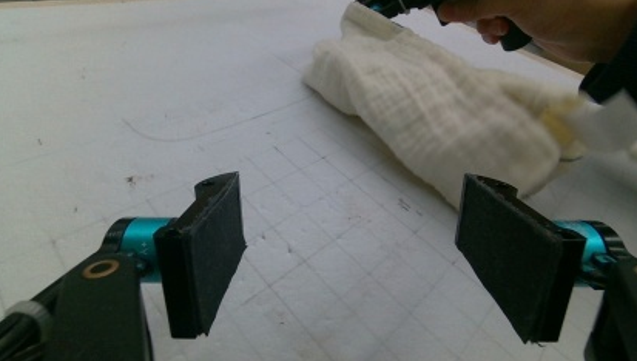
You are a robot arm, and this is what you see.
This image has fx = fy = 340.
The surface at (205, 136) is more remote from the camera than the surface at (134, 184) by 4 cm.
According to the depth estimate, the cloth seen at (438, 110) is 20 cm from the camera.
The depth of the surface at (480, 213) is 9 cm.
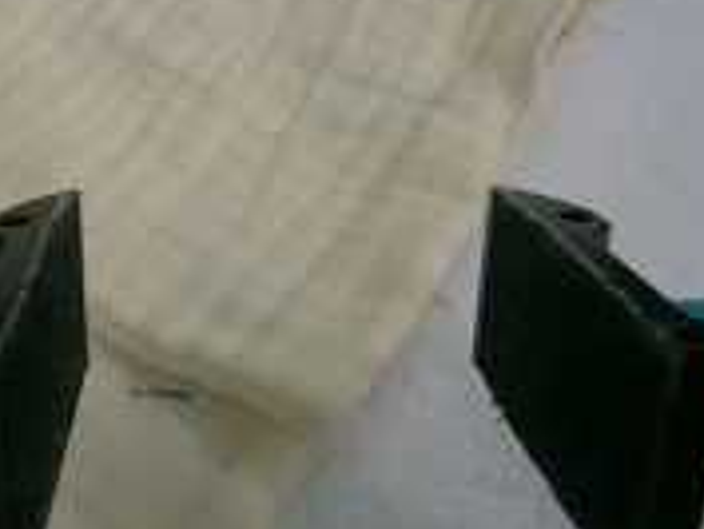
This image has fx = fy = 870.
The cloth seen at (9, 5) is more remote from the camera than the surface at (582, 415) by 10 cm.
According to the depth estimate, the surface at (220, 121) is 17 cm from the camera.
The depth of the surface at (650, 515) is 8 cm.
